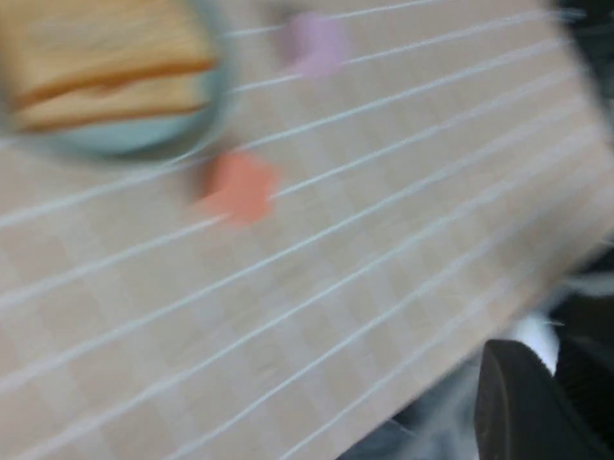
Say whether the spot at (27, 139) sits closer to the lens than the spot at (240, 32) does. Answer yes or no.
yes

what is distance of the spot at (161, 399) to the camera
It's about 328 mm away.

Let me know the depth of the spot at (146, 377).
The camera is 326 mm from the spot at (146, 377).

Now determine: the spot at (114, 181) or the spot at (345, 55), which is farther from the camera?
Farther: the spot at (345, 55)

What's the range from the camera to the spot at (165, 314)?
Depth: 341 mm.

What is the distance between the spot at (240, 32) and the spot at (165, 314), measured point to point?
About 209 mm, straight-line.

